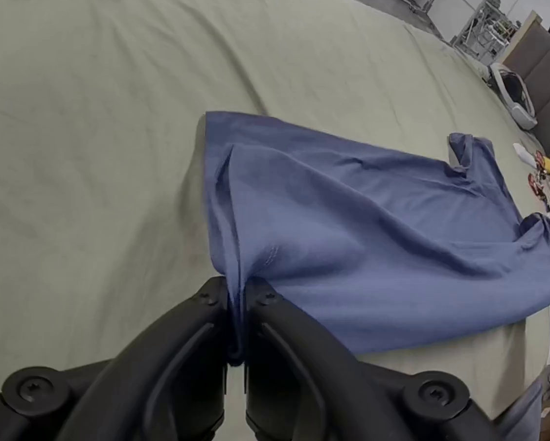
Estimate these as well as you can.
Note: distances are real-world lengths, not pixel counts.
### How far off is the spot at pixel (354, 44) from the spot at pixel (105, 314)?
roughly 66.8 centimetres

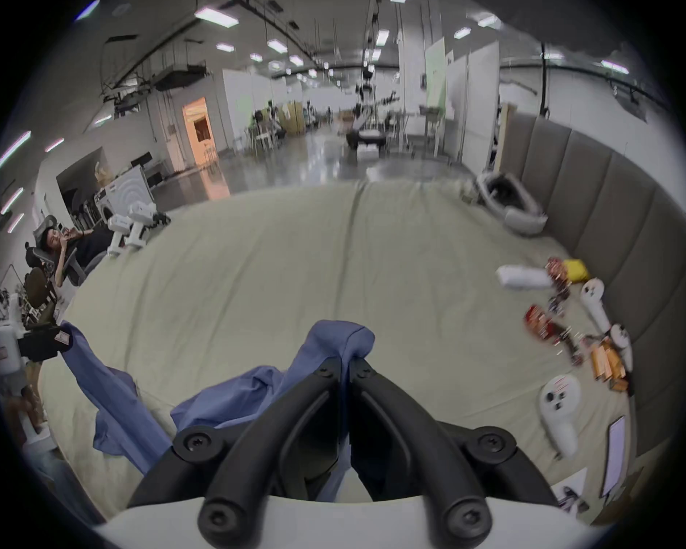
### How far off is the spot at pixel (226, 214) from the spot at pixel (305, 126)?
roughly 639.4 centimetres

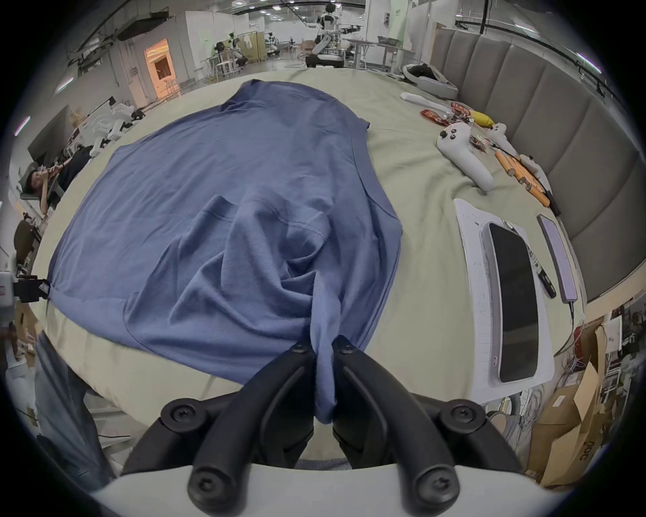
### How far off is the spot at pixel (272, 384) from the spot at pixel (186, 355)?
roughly 9.6 centimetres

